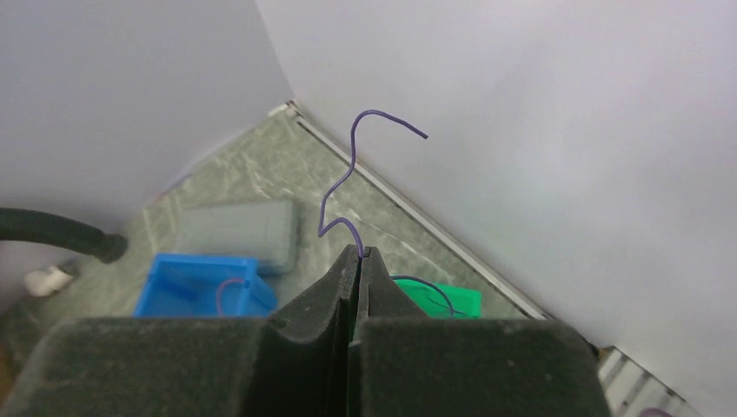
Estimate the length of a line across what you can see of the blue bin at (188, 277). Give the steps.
Physical size ~ 16.2 cm
Opposite edges: (144, 285), (267, 285)
Size in pixels = 267 - 144 = 123 px
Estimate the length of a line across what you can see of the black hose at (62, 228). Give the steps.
Physical size ~ 4.5 cm
Opposite edges: (59, 246), (65, 218)
Size in pixels = sqrt((65 - 59)**2 + (246 - 218)**2) = 29 px
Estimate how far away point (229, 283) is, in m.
0.586
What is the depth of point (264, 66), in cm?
70.1
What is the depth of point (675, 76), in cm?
22.5
